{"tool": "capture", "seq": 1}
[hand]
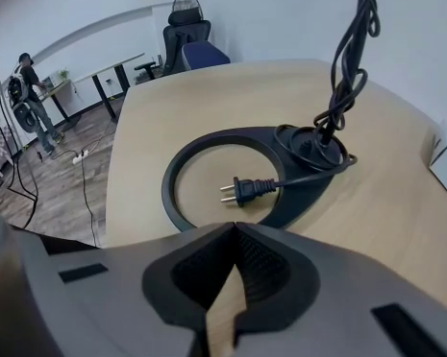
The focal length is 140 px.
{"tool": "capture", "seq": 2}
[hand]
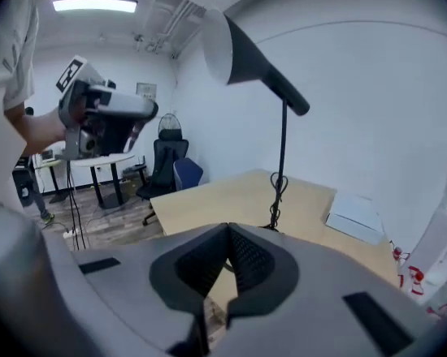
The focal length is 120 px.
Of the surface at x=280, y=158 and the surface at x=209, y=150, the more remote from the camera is the surface at x=209, y=150.
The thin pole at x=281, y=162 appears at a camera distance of 0.297 meters.
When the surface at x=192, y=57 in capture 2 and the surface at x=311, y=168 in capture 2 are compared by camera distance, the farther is the surface at x=192, y=57 in capture 2.
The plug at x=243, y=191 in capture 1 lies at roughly 0.139 meters from the camera.
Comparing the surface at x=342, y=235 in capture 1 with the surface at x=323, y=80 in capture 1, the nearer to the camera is the surface at x=342, y=235 in capture 1.
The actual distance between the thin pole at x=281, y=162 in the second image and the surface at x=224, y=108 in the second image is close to 1.353 meters.
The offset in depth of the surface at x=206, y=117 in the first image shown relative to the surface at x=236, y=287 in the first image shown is 0.133 meters.
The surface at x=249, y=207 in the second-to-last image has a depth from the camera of 0.146 meters.
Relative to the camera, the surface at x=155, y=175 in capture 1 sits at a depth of 0.181 meters.
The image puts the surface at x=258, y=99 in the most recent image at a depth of 1.027 meters.
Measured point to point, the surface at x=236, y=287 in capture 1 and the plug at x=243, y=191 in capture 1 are 0.085 meters apart.
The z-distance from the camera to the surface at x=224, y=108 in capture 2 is 1.368 meters.
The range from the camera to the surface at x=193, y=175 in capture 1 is 0.174 meters.
